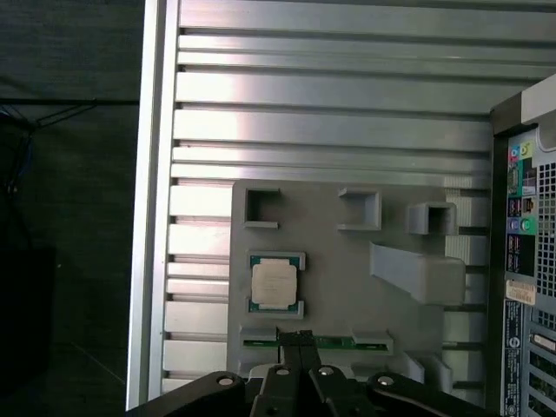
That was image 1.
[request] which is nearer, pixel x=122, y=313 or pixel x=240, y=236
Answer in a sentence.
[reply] Pixel x=240, y=236 is nearer.
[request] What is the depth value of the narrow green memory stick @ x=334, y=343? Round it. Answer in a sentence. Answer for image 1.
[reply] The narrow green memory stick @ x=334, y=343 sits about 13 inches away.
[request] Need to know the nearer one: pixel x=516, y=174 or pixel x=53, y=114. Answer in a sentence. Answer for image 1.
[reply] It looks like pixel x=516, y=174 is nearer.
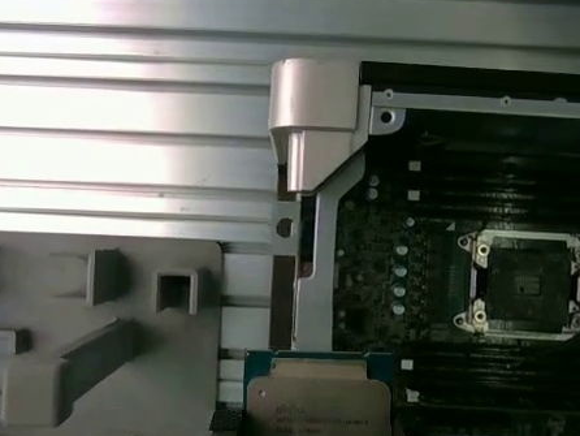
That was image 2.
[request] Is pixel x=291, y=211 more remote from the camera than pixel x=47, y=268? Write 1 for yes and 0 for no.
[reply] 0
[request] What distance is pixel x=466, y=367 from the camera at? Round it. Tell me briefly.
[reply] 14 inches, roughly.
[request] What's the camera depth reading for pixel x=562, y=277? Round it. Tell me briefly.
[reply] Maybe 14 inches.
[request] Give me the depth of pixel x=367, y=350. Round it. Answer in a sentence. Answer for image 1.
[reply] That's 13 inches.
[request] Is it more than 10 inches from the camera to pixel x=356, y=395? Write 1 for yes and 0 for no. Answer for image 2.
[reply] 0
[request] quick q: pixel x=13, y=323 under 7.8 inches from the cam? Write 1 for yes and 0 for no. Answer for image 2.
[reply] 0
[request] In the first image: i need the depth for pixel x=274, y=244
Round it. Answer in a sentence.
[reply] I'd estimate 14 inches.
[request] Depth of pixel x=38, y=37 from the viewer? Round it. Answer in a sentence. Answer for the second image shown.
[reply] It's roughly 16 inches from the lens.
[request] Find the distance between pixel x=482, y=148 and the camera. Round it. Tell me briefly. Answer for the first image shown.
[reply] Depth: 14 inches.
